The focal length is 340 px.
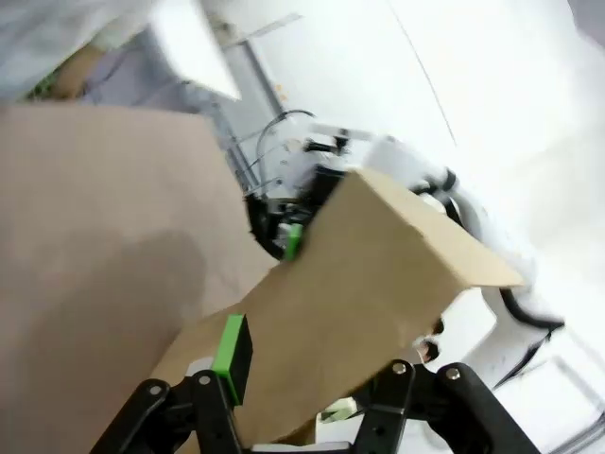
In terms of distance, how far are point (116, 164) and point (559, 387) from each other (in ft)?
10.353

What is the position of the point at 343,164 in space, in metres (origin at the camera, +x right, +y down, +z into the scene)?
(0.048, -0.083, 0.412)

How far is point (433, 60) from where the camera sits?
3.483 m

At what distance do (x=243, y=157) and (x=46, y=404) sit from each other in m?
3.645

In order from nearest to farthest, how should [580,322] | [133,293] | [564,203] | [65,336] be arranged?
[65,336]
[133,293]
[580,322]
[564,203]

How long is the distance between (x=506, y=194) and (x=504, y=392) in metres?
2.540

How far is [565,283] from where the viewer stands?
309.5 centimetres

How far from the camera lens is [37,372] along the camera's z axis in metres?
0.169

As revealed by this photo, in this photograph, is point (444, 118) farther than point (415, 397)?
Yes

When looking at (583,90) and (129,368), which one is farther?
(583,90)

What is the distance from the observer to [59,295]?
218mm

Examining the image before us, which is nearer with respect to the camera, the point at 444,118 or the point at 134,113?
the point at 134,113

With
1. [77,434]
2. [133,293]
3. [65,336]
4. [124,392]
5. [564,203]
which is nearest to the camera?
[77,434]

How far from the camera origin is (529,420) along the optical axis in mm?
1955

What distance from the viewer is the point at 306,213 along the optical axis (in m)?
0.379

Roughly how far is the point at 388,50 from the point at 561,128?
2505 mm

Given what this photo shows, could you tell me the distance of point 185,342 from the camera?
1.013 feet

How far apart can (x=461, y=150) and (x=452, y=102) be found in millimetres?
596

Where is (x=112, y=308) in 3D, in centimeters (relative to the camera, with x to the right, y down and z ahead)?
(-17.3, 6.9, 27.1)

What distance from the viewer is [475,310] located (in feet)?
11.166

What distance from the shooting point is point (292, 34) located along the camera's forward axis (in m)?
3.533

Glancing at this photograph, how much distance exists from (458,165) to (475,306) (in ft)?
5.547

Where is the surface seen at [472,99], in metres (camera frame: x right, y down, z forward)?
(2.017, -1.586, 3.562)
